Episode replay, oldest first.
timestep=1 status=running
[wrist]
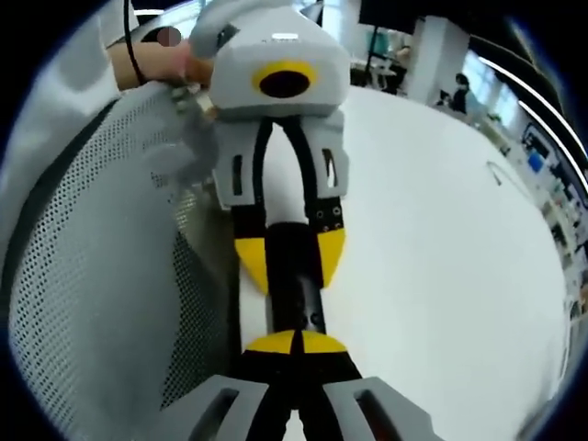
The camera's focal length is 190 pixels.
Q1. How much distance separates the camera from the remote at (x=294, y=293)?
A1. 0.136 m.

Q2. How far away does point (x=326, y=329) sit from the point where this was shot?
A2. 0.137 m.

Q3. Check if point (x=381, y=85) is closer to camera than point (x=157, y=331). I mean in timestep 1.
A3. No.

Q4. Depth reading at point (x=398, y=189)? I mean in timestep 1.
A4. 0.223 m.

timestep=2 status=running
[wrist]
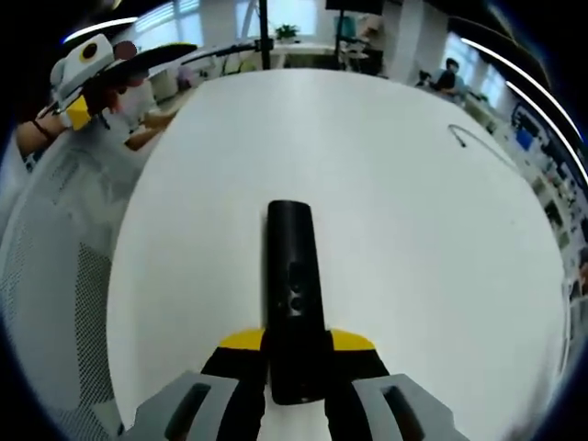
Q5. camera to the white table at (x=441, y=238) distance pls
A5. 0.161 m.

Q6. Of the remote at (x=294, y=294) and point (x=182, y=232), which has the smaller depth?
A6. The remote at (x=294, y=294).

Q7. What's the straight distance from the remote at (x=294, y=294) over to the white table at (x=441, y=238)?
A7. 0.164 m.

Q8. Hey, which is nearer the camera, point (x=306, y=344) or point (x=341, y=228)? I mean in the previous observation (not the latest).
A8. Point (x=306, y=344).

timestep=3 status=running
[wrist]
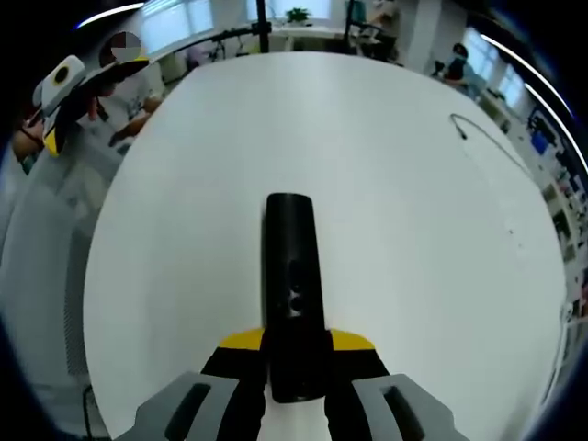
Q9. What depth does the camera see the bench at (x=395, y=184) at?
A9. 0.176 m.

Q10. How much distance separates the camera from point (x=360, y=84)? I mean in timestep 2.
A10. 0.408 m.

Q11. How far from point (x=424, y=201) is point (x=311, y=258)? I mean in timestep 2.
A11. 0.157 m.

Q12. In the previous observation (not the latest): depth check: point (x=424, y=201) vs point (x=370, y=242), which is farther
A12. Point (x=424, y=201).

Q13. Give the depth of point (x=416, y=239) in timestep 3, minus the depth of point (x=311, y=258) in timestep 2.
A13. 0.024 m.

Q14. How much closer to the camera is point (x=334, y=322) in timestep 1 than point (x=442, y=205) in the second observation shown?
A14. 0.045 m.

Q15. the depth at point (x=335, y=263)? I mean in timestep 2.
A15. 0.149 m.

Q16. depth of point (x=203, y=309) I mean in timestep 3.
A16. 0.128 m.

